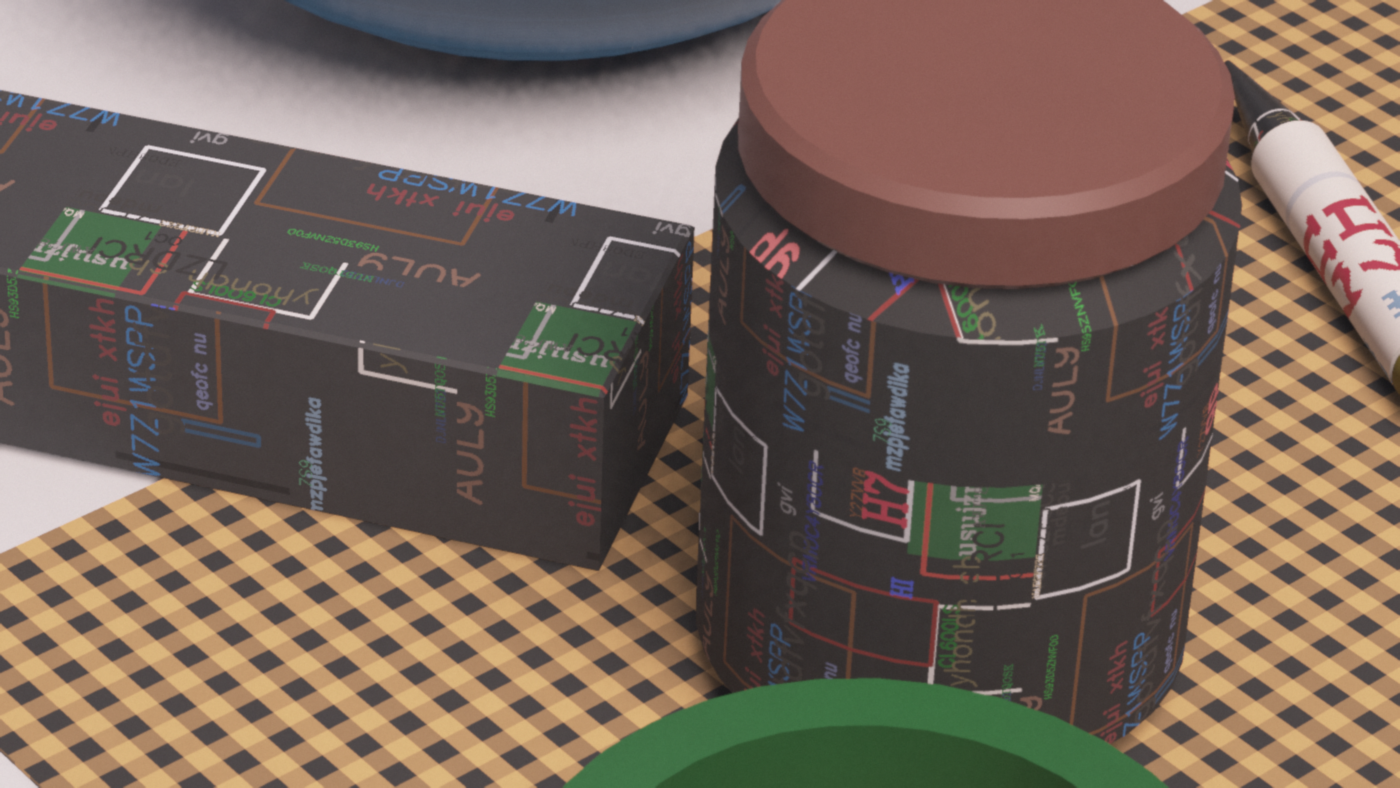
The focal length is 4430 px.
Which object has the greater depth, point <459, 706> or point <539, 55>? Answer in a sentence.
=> Comparing point <459, 706> with point <539, 55>, the object at greater depth is point <539, 55>.
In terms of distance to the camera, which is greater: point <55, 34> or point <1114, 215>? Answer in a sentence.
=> For point <55, 34> versus point <1114, 215>, the deeper object is point <55, 34>.
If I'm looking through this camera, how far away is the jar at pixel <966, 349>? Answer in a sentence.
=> Looking through the camera, the jar at pixel <966, 349> is about 60.7 centimeters away.
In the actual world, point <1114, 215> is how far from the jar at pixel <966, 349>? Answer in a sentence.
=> The Euclidean distance from point <1114, 215> to the jar at pixel <966, 349> measures 2.7 centimeters.
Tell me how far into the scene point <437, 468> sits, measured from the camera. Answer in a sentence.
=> Seen from the camera, point <437, 468> lies at a depth of 69.5 centimeters.
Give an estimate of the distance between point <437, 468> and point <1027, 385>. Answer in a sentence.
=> In the real scene, point <437, 468> and point <1027, 385> are separated by 12.1 centimeters, point to point.
